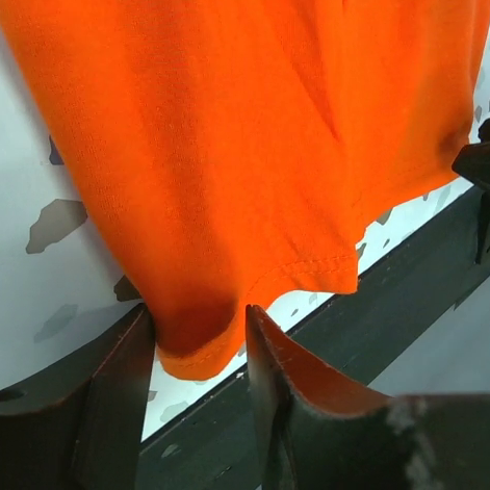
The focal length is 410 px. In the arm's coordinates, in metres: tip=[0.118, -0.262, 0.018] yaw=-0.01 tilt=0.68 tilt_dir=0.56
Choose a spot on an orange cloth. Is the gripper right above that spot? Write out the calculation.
Orange cloth: pixel (236, 130)
Where the gripper would land: (198, 310)
Error right in the picture ≈ 0.020 m
Error up in the picture ≈ 0.061 m
Picture right, in the arm's axes = (cos(yaw), sin(yaw)) = (cos(-0.01), sin(-0.01)) = (1.000, -0.010)
Picture up, in the arm's axes = (-sin(yaw), cos(yaw)) = (0.010, 1.000)
Move = error right · picture right + error up · picture up = 0.020 · (1.000, -0.010) + 0.061 · (0.010, 1.000) = (0.021, 0.061) m
New position = tip + move = (0.118, -0.262) + (0.021, 0.061) = (0.139, -0.201) m
Length of the move = √(0.021² + 0.061²) = 0.065 m
Lined up (within 0.02 m)? 0.065 ≥ 0.02, so no
